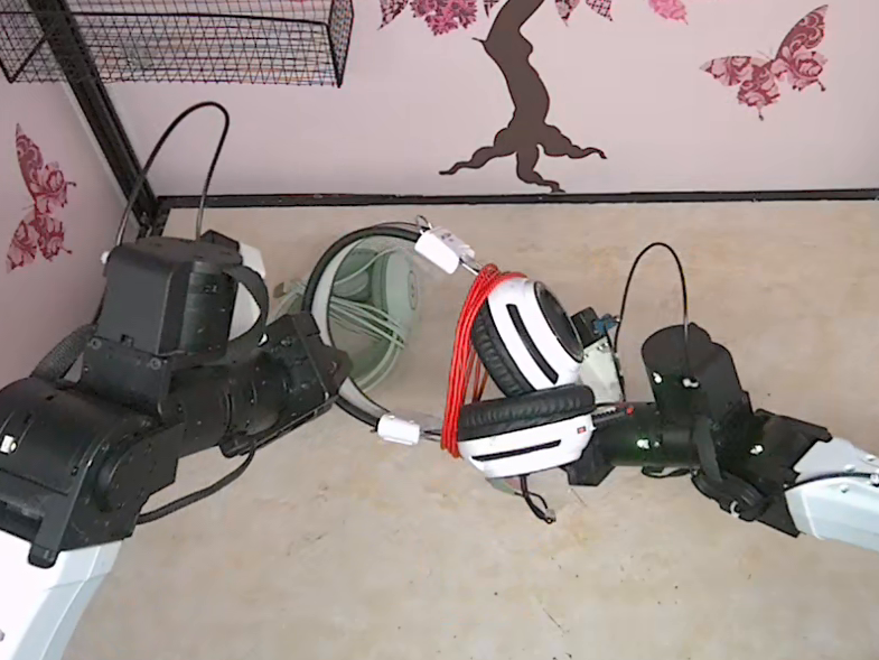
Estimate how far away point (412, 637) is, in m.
0.844
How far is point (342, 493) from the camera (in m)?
0.944
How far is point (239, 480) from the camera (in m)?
0.518
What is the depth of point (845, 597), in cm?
86.6
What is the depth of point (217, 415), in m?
0.474
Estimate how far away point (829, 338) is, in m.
1.090
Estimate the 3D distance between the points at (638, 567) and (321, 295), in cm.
50.1
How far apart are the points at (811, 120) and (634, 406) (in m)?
0.675
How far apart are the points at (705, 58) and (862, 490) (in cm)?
71.4
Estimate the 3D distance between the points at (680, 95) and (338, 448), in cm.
67.5
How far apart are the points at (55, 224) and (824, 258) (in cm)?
104.6
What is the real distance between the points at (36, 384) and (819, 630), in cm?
77.8
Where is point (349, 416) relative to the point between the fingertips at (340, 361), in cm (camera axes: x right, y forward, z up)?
1.4, -3.6, -3.7
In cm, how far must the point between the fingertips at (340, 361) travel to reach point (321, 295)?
6.0
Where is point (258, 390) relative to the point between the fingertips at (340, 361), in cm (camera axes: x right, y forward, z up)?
-2.7, -13.1, -0.4
